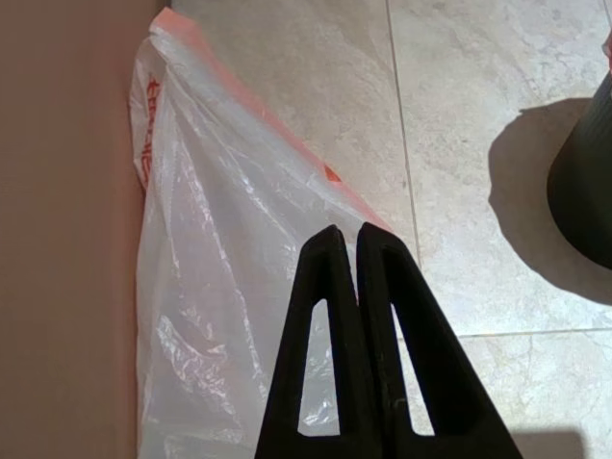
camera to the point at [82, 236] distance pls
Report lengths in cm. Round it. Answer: 40 cm
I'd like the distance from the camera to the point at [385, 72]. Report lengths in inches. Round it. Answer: 33 in
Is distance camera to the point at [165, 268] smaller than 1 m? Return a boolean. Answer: true
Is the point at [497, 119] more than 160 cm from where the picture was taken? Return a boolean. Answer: false
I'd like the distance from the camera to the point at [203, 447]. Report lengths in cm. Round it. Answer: 47 cm
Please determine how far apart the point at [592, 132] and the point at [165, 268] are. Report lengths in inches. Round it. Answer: 17 in
